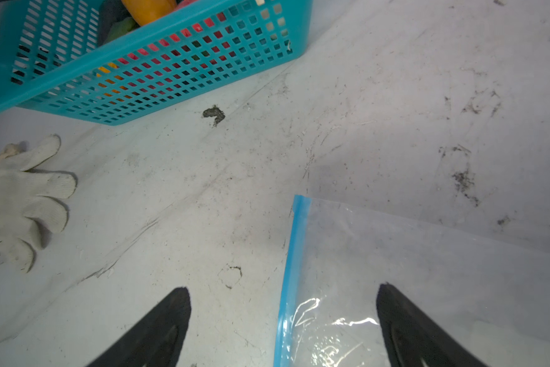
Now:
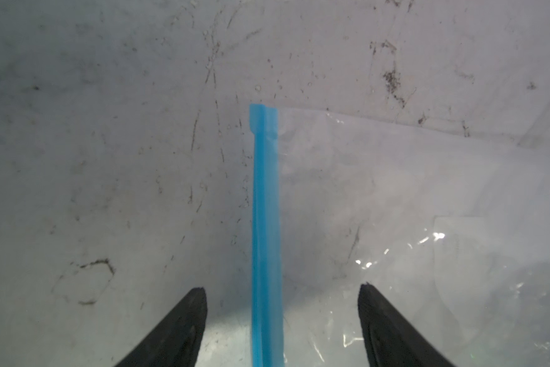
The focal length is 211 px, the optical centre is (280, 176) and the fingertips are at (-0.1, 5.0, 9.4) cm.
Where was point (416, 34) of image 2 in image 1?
[502, 136]
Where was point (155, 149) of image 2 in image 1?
[271, 213]
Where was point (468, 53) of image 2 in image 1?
out of view
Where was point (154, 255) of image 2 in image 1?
[260, 273]
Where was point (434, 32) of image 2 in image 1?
[530, 133]
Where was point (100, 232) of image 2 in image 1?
[240, 252]
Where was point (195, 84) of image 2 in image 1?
[297, 179]
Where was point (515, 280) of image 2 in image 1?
out of view
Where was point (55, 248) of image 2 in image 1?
[223, 254]
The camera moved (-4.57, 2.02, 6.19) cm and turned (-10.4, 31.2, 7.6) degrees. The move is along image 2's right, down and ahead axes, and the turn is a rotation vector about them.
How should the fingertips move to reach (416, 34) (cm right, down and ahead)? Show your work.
In image 1: (502, 136)
Lens distortion: small
With the camera's turn undone = (502, 136) rotated by (10.4, -31.2, -7.6) degrees = (336, 96)
Disparity in x = 336 - 416 = -80 px
Pixels from centre = 336 - 280 = 56 px
Depth = (focal length * move right - pixels from centre * move ahead) / disparity = (211 * (-4.57) - 56 * 6.19) / (-80) = (-964.27 - 346.64) / (-80) = -1310.91 / (-80) = 16.4 cm
Right of the camera: about 10.6 cm
Down from the camera: about -10.4 cm
From the fingertips = (right, down, depth) - fingertips = (10.6, -10.4, 16.4) - (-0.1, 5.0, 9.4) = (10.7, -15.4, 7.0) cm
Would the fingertips close on that exact spot? no
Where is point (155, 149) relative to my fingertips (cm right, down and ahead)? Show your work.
In image 1: (271, 213)
Lens distortion: small, but non-square pixels can throw off triangulation
Depth: about 11.2 cm
Right of the camera = (x - centre x) * depth / focal length = (155 - 280) * 11.2 / 211 = -6.6 cm
Down from the camera = (y - centre y) * depth / focal length = (149 - 176) * 11.2 / 211 = -1.4 cm
From the fingertips = (right, down, depth) - fingertips = (-6.6, -1.4, 11.2) - (-0.1, 5.0, 9.4) = (-6.5, -6.4, 1.8) cm
Would the fingertips close on that exact spot? no
